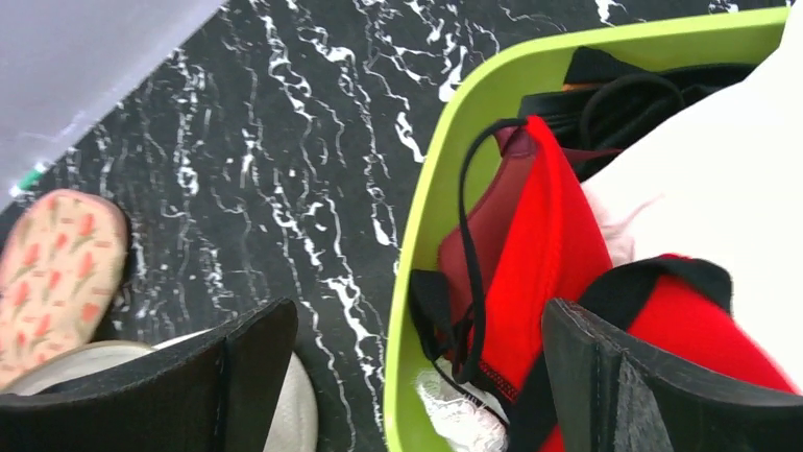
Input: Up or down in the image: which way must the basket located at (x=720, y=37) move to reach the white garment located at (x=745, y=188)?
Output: down
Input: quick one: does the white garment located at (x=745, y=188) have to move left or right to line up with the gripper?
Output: left
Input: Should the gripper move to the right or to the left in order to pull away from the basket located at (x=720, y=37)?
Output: left
